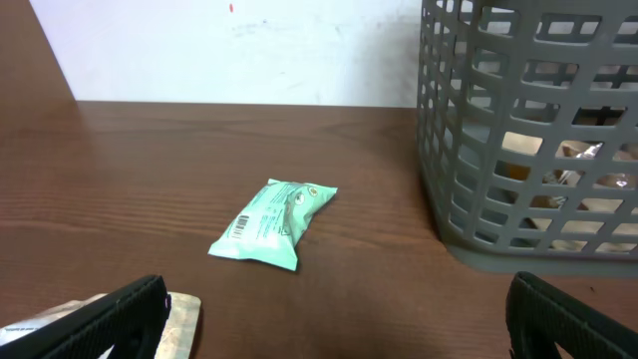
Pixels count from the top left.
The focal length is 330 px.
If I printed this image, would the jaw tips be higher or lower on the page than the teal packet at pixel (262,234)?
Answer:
Lower.
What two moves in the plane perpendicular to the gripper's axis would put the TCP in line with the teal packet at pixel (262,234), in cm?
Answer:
5.2 centimetres to the left, 10.1 centimetres down.
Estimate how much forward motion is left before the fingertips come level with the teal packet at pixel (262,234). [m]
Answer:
0.170 metres.
